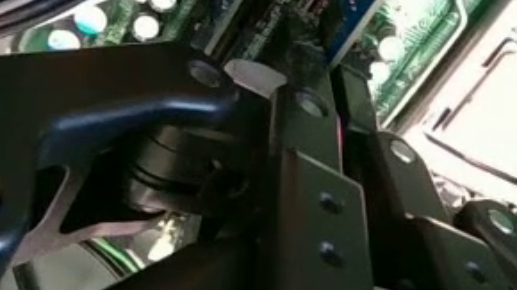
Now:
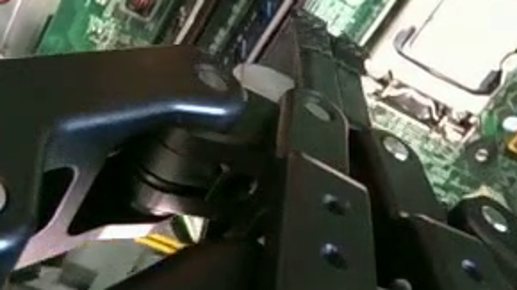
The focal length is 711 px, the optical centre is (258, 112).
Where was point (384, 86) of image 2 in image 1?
hidden
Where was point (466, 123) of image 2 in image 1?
hidden
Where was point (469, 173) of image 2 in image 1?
hidden
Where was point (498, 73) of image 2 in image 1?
out of view
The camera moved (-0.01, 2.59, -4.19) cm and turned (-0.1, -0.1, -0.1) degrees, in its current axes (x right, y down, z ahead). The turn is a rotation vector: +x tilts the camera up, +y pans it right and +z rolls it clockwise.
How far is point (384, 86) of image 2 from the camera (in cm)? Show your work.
In image 1: hidden, so can't triangulate
Depth ~ 24.0 cm
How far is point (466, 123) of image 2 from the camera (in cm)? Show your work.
In image 1: hidden, so can't triangulate
Depth ~ 24.6 cm
